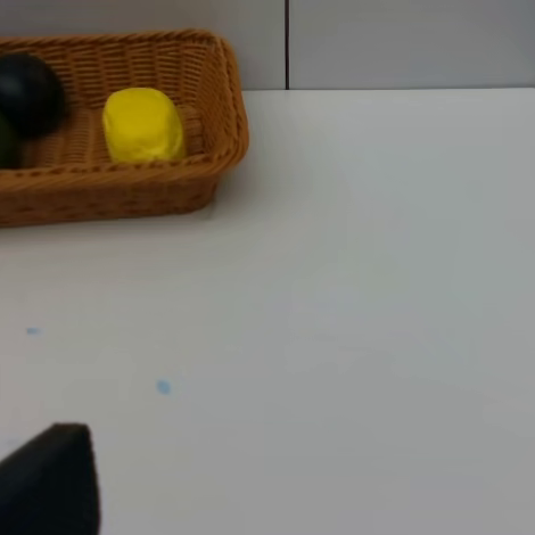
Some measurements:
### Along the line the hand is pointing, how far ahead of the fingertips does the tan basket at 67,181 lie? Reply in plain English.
It's 35.9 centimeters.

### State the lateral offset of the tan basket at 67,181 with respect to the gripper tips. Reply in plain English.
Roughly 18.5 centimeters left for the tan basket at 67,181.

